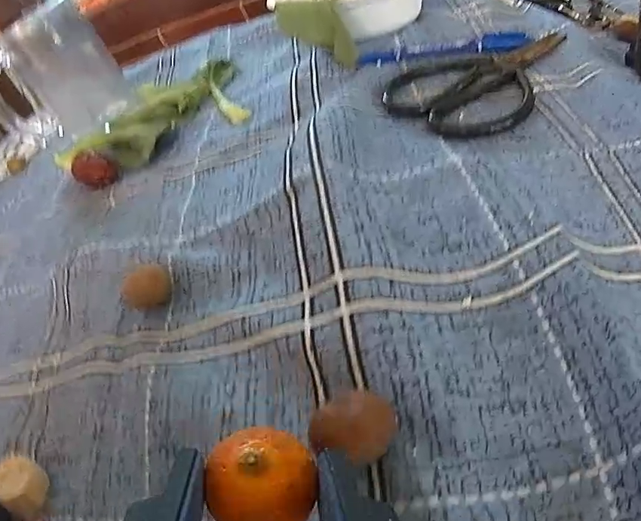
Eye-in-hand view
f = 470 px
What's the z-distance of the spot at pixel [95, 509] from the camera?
14.2 centimeters

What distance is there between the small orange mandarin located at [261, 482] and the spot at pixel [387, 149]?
19.1 centimeters

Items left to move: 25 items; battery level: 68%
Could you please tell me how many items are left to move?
25 items

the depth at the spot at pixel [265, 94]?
34.1 centimeters

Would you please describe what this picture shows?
A gripper is at a small orange citrus fruit on a blue plaid cloth, with brown roundish objects, a leafy vegetable, a blue pen-like item and scissors also on the cloth.

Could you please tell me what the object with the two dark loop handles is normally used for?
It is a pair of scissors, normally used for cutting things such as paper or string.

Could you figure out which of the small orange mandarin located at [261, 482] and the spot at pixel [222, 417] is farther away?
The spot at pixel [222, 417]

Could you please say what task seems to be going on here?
The gripper seems to be picking up or placing a small orange fruit on the cloth.

